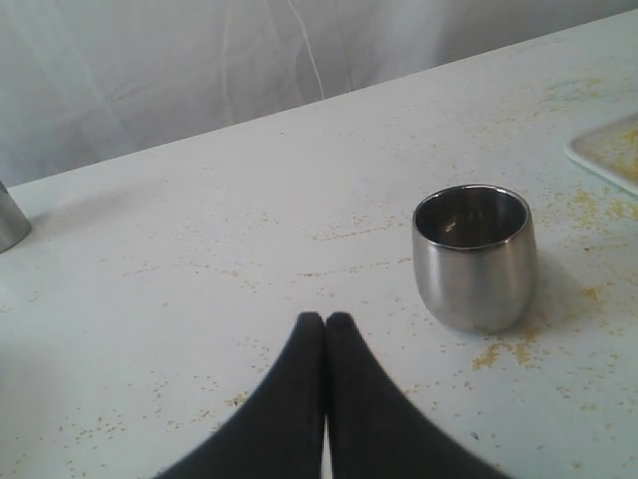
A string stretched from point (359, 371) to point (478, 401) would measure 21.9 centimetres.
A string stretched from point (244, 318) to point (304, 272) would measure 6.1 centimetres.
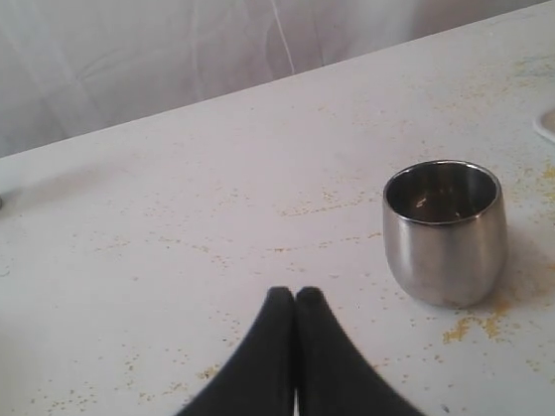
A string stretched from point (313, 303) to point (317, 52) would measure 72.6 centimetres.
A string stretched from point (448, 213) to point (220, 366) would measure 18.0 centimetres.
